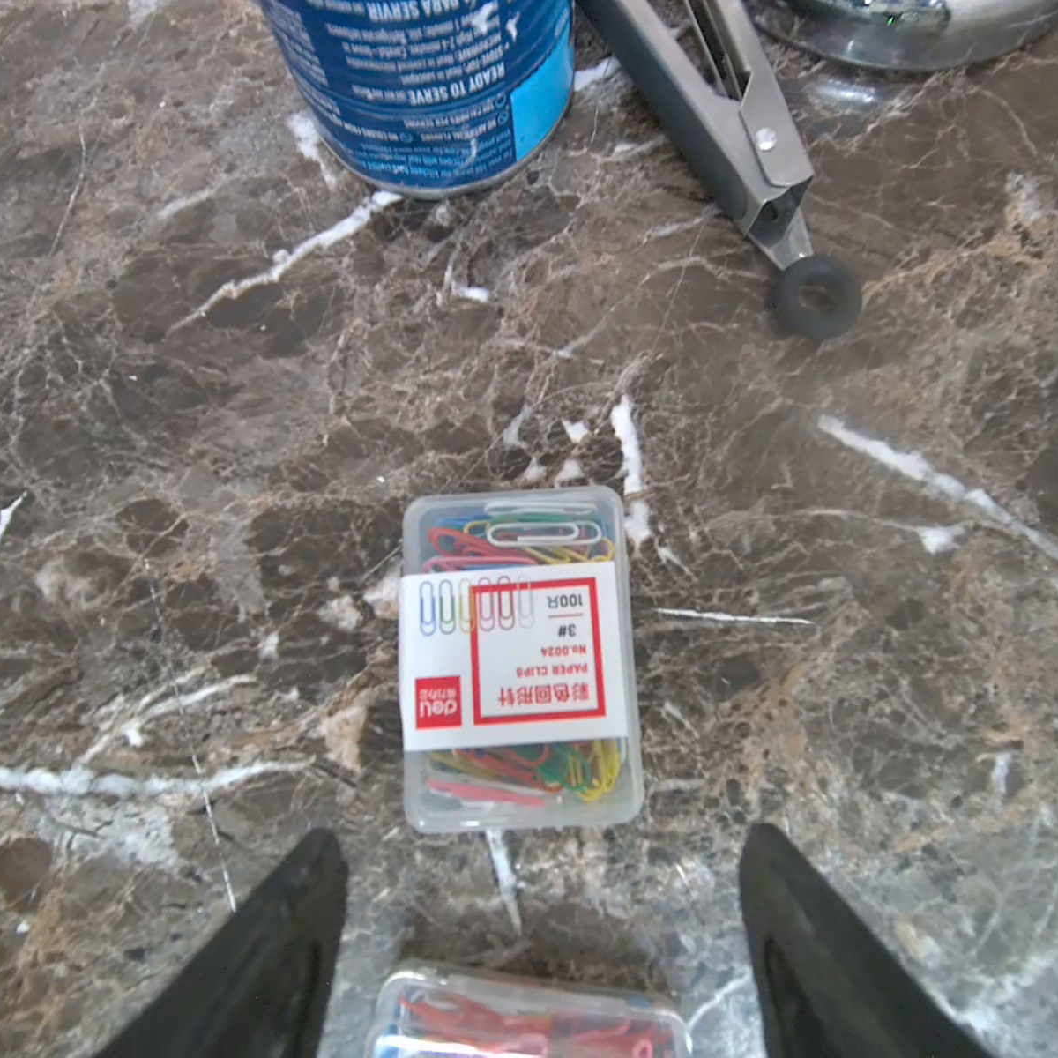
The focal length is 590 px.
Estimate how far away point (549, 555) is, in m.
0.14
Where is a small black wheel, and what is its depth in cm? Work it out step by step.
Location: (818, 292)
Edge pixels: (776, 281), (860, 313)
Size in pixels = sqrt((860 - 776)^2 + (313 - 281)^2) = 90 px
Actual size: about 2.4 cm
Distance = focal length * actual size / size in pixels = 590 * 2.4 / 90 = 15.7 cm
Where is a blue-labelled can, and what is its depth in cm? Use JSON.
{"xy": [435, 85], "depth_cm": 14.4}
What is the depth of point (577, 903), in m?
0.14
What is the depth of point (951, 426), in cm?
16.3
